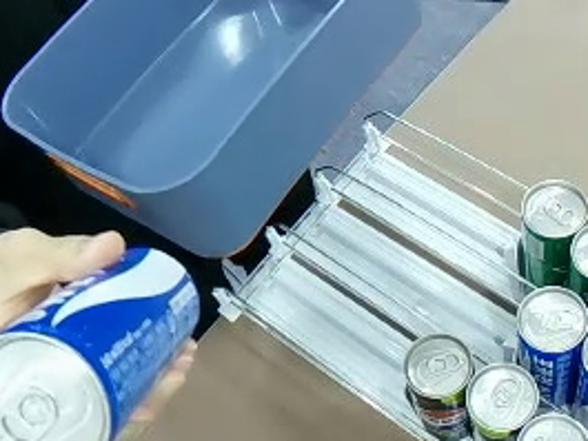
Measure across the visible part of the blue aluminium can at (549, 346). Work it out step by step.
Physical span ≈ 4.4 cm
Endpoints: (518, 346), (580, 346)
Span in pixels = 580 - 518 = 62 px
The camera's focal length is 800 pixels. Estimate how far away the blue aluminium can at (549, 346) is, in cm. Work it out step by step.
Depth = focal length * physical span / span in pixels = 800 * 4.4 / 62 = 56.8 cm
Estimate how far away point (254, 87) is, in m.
0.590
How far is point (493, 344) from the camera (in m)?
0.702
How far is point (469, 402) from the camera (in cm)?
56.1
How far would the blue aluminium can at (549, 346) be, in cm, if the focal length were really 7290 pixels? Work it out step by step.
Depth = focal length * physical span / span in pixels = 7290 * 4.4 / 62 = 517.4 cm
